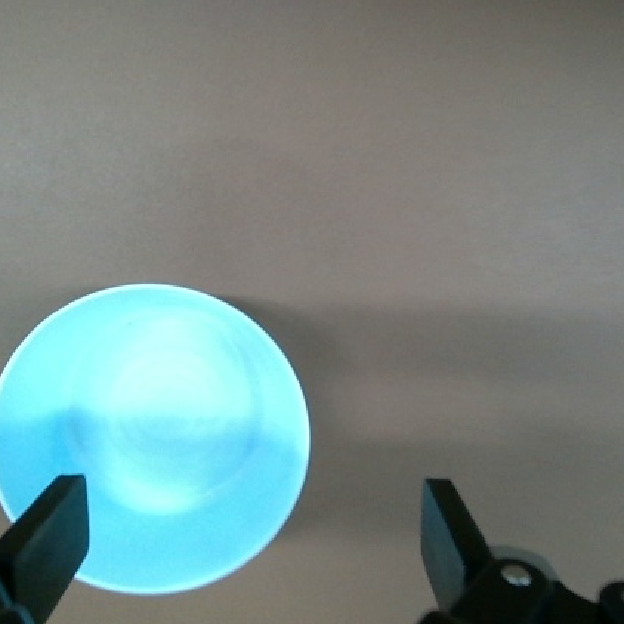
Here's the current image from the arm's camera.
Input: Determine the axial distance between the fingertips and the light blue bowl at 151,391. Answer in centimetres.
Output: 9.1 centimetres
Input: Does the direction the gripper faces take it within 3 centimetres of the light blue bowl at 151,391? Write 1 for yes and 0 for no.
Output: 0
